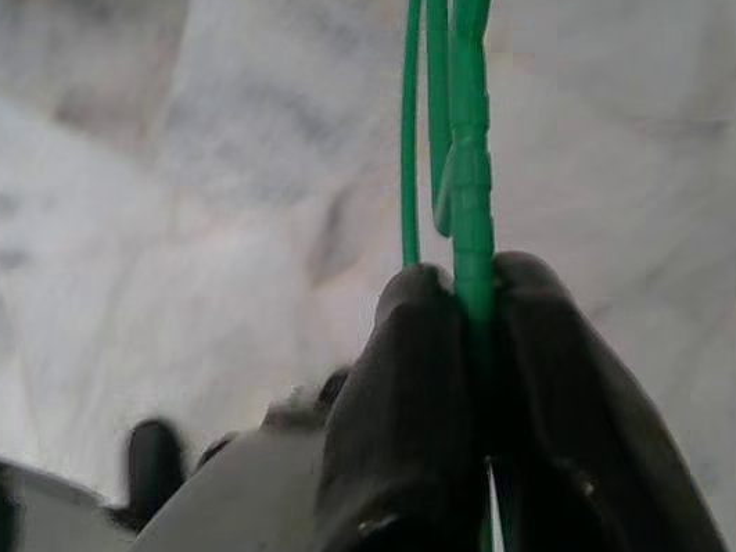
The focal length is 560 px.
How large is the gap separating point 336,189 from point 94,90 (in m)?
0.33

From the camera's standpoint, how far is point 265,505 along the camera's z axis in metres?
0.12

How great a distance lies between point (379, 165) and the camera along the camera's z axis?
660 mm

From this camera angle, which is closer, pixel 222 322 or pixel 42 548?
pixel 42 548

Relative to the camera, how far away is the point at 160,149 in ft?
2.28

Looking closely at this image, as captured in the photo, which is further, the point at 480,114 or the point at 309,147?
the point at 309,147

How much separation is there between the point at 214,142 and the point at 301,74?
134 mm

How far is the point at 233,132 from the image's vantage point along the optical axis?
68.3 centimetres

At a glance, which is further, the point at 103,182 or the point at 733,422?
the point at 103,182

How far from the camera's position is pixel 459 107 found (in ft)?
0.26

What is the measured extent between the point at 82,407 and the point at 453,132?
2.429 ft

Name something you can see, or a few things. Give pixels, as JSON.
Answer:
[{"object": "green hanger", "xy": [471, 150]}]

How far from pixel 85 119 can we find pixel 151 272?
0.695 feet

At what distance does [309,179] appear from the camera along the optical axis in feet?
2.20

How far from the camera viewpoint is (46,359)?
0.71 meters

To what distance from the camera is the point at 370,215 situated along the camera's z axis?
659 mm

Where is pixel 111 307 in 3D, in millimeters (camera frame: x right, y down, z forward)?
(-315, 38, 698)

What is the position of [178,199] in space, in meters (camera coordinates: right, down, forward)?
(-0.231, -0.094, 0.690)
